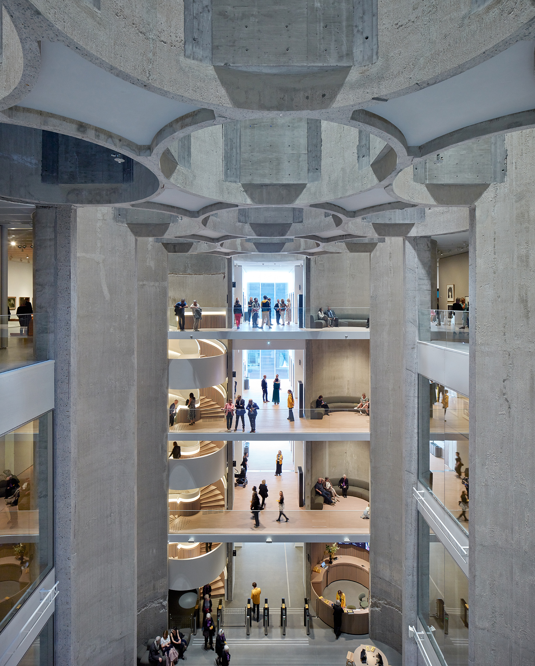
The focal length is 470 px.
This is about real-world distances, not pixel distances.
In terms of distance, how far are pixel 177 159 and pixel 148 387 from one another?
9971 mm

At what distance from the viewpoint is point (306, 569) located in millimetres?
20719

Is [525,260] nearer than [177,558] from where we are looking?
Yes

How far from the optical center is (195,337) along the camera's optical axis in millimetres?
19438

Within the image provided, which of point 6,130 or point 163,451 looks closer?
point 6,130

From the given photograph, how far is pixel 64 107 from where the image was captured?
5977 millimetres

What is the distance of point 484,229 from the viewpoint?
8938mm

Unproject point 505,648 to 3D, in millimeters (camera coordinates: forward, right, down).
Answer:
(8539, 4360, 5783)

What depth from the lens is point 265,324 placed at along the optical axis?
849 inches

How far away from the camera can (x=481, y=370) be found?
8.97 m

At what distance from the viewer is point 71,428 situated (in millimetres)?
10242

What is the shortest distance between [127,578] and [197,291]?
15.8 metres

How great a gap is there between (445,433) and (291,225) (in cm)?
719

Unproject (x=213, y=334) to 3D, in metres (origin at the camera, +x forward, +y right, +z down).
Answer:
(19.11, -2.23, 0.06)

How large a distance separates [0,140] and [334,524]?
51.0 ft

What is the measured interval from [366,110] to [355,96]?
0.55 meters

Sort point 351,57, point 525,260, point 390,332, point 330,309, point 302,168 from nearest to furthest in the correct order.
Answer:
1. point 351,57
2. point 525,260
3. point 302,168
4. point 390,332
5. point 330,309

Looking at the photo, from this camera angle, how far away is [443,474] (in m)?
11.6

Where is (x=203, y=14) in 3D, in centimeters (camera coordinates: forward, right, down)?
(572, -78, -392)

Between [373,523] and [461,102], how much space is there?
14.9 meters

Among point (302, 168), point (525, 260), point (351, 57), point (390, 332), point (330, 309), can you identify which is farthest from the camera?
point (330, 309)

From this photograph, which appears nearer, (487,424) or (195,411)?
(487,424)

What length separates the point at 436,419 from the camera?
12.6 meters
